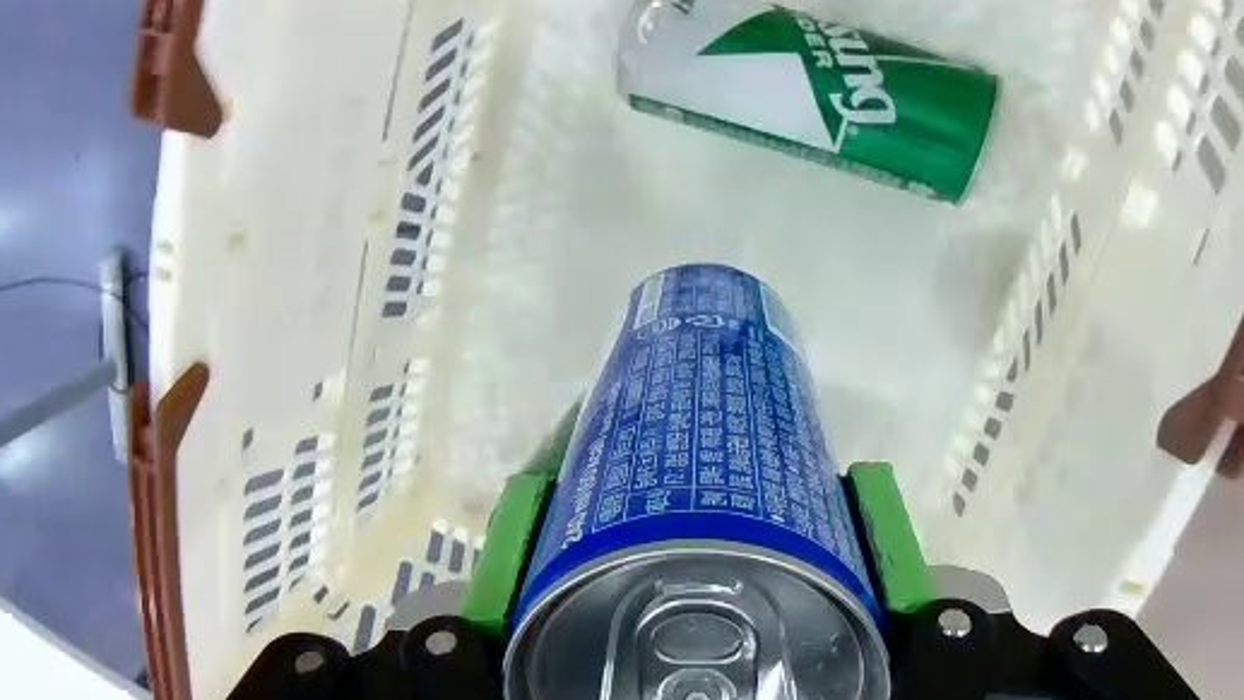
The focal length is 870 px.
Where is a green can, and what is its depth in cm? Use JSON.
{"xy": [814, 92], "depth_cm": 29.2}
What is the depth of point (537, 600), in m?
0.101
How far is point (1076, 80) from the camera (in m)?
0.316
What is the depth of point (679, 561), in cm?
10.5
